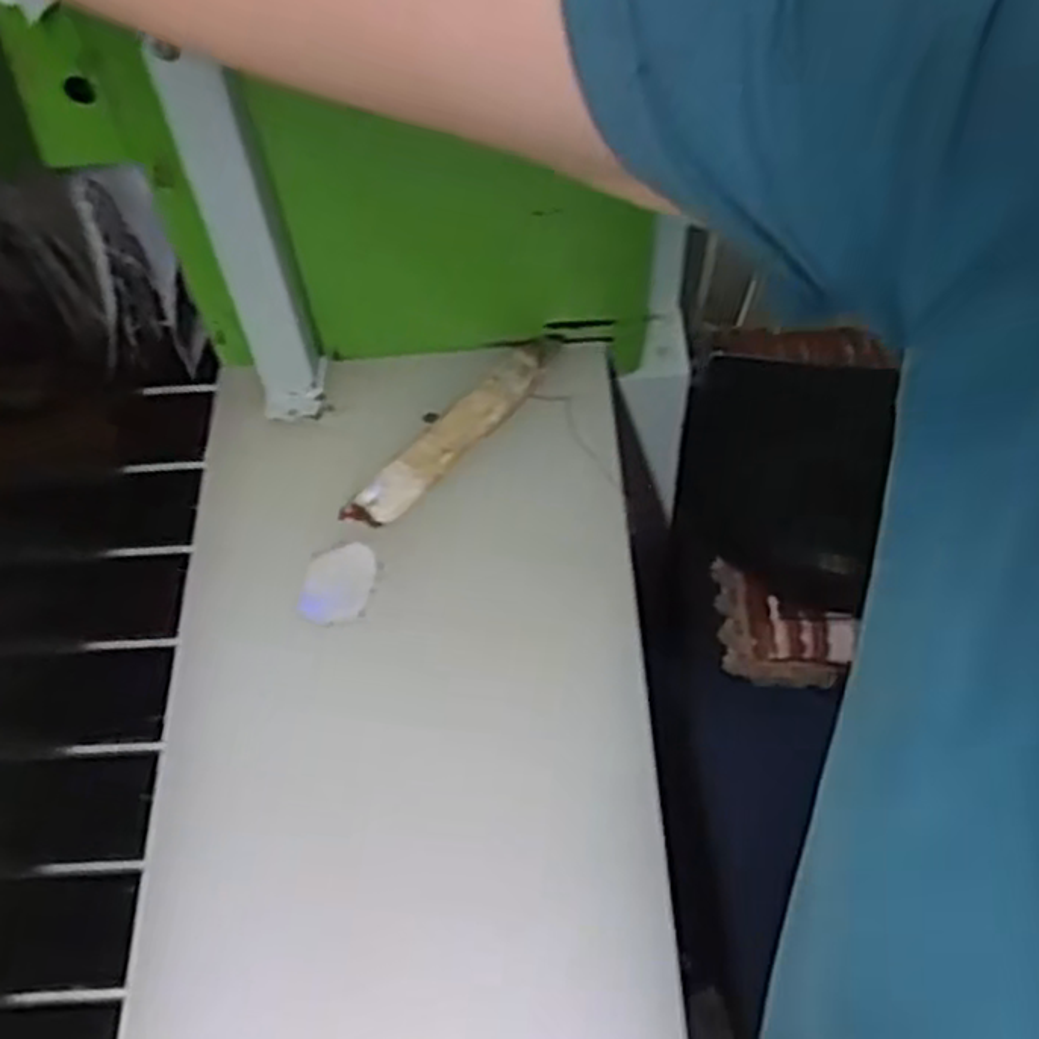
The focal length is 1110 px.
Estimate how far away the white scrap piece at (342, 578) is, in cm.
58.8
